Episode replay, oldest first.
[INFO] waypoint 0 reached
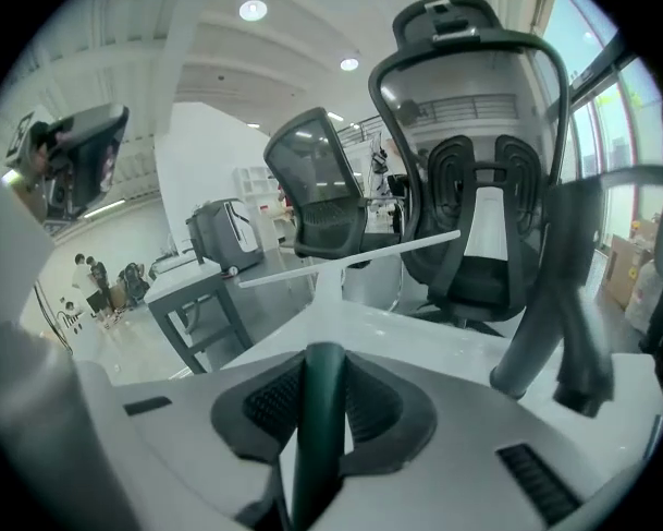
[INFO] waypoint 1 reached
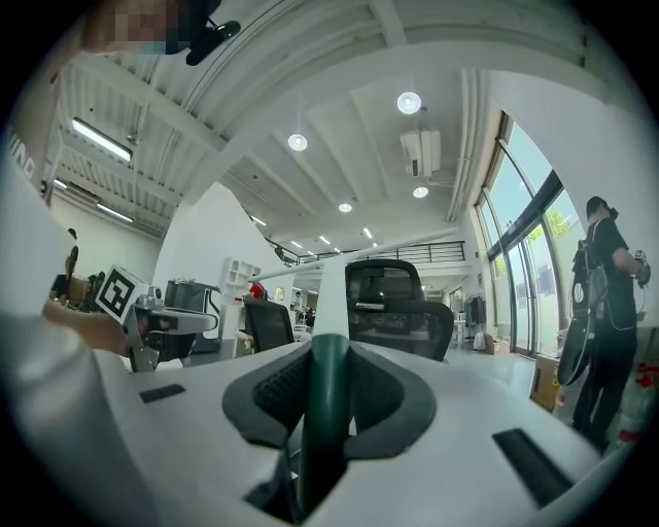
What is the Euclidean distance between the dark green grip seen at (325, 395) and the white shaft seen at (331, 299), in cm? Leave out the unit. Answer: 6.2
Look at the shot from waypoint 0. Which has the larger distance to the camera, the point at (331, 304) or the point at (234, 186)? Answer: point at (234, 186)
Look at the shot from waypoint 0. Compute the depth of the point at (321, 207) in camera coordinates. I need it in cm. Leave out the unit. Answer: 76.0
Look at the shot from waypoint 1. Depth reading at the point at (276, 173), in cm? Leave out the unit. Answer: 497.1
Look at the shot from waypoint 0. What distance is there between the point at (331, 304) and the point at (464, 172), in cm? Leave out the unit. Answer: 49.7
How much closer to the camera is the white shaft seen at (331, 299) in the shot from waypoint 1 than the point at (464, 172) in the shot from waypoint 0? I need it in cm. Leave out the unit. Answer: 22.4
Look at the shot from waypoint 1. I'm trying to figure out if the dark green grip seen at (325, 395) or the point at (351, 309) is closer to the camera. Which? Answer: dark green grip seen at (325, 395)
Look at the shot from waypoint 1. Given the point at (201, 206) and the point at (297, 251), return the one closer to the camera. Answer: point at (201, 206)
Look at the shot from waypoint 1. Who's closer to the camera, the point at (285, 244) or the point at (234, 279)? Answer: point at (234, 279)
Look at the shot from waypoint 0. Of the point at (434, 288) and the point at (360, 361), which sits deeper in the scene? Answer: point at (434, 288)
